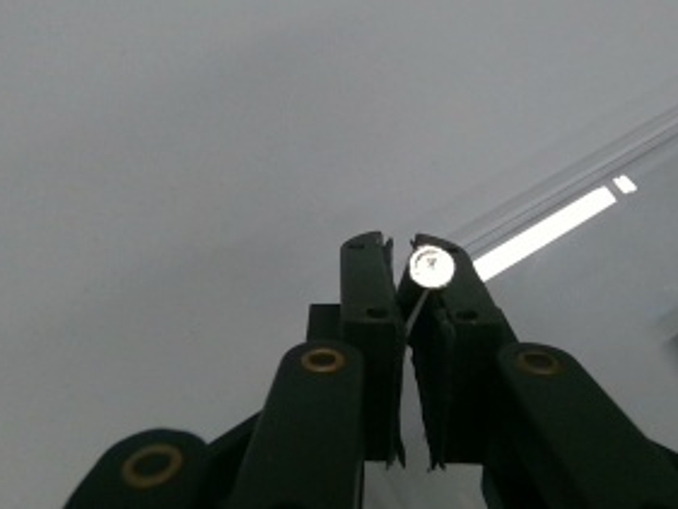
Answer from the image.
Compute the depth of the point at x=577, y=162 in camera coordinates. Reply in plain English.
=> The range from the camera to the point at x=577, y=162 is 15.7 cm.
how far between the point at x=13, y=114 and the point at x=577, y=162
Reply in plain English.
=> The direct distance between the point at x=13, y=114 and the point at x=577, y=162 works out to 17.4 cm.
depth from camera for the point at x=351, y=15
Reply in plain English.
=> In camera coordinates, the point at x=351, y=15 has a depth of 17.9 cm.
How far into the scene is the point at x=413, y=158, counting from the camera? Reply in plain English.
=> The range from the camera to the point at x=413, y=158 is 15.7 cm.
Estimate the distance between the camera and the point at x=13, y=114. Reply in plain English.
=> The camera sees the point at x=13, y=114 at a depth of 16.2 cm.
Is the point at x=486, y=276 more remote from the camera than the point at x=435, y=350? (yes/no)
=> yes
